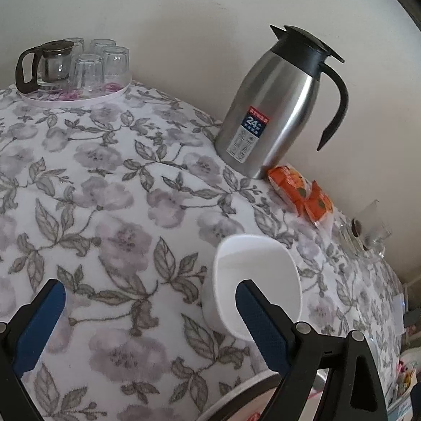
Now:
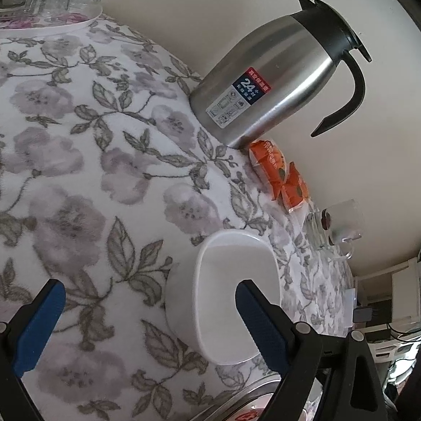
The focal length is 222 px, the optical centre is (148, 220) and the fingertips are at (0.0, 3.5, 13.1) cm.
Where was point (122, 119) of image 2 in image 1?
[160, 167]
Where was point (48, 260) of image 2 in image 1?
[109, 266]
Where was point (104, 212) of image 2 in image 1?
[151, 233]
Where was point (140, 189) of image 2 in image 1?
[178, 217]
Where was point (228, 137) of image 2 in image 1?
[251, 170]
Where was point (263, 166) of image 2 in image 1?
[283, 188]
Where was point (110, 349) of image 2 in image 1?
[154, 336]
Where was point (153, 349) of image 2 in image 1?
[191, 339]
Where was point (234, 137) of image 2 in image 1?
[256, 169]
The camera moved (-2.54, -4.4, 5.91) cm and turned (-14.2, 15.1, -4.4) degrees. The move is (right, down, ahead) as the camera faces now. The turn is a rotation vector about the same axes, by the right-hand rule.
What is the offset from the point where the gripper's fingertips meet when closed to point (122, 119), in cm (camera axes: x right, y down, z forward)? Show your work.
Match in image 1: (160, 167)
Lens distortion: too large to triangulate
Depth by eye ≈ 22.7 cm
Right of the camera ≈ -2.9 cm
Down from the camera ≈ -11.2 cm
From the fingertips = (right, down, depth) − fingertips = (-2.9, -11.2, 22.7) − (0.0, 3.5, 13.1) = (-2.9, -14.7, 9.6) cm
Between the fingers? no
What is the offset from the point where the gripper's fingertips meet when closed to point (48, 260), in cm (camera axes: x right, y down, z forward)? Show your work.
Match in image 1: (109, 266)
Lens distortion: noticeable, but triangulation still works here
Corrected for the turn = (109, 266) rotated by (14.2, -15.1, 4.4) degrees = (44, 206)
Shift in y = 206 − 260 = -54 px
Pixels from centre = 206 − 220 = -14 px
Depth = (focal length × move down − pixels from centre × move ahead) ÷ shift = (222 × (-4.4) − (-14) × 5.91) ÷ (-54) = (-976.8 − (-82.74)) ÷ (-54) = -894.06 ÷ (-54) = 16.6 cm
Right of the camera ≈ -8.2 cm
Down from the camera ≈ 3.2 cm
From the fingertips = (right, down, depth) − fingertips = (-8.2, 3.2, 16.6) − (0.0, 3.5, 13.1) = (-8.2, -0.3, 3.5) cm
Between the fingers? no
